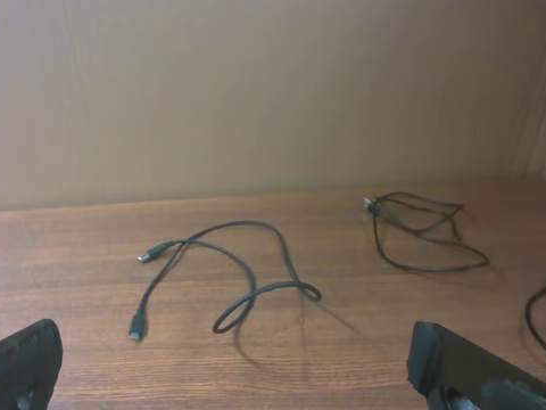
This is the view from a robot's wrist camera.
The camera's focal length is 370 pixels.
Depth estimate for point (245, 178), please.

Around 25.2 in.

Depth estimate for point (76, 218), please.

Around 22.5 in.

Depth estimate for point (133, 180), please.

Around 24.4 in.

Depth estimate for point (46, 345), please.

Around 3.3 in.

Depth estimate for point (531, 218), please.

Around 21.0 in.

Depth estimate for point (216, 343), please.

Around 13.2 in.

